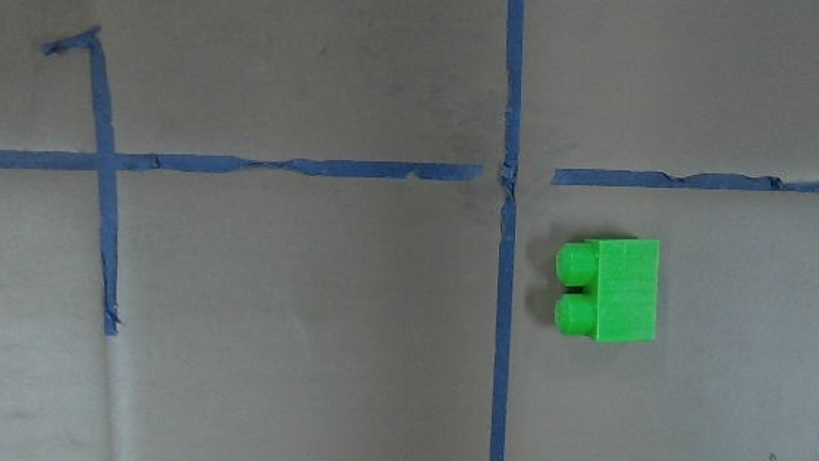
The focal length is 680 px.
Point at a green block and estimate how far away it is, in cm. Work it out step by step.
Pixel: (612, 310)
Edge pixels: (605, 341), (608, 240)
Size in the image = √((608 − 605)² + (341 − 240)²) = 101 px
Actual size ≈ 6.1 cm
Distance from the camera = focal length × actual size / size in the image = 680 × 6.1 / 101 = 41.1 cm
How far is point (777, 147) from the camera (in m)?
0.442
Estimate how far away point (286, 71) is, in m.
0.399
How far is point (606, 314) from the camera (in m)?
0.413
